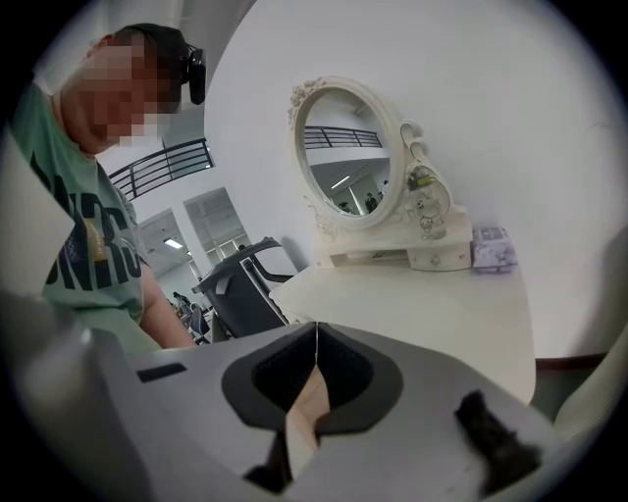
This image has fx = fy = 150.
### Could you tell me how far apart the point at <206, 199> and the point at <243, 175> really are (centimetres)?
Roughly 163.6 cm.

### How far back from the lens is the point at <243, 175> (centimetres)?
141.7 cm or so.

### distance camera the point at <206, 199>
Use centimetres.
Looks like 237.1 cm.

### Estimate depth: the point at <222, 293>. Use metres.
Looks like 0.806 m.

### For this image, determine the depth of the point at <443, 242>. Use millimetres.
The camera is 297 mm from the point at <443, 242>.

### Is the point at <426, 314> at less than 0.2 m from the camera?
No.

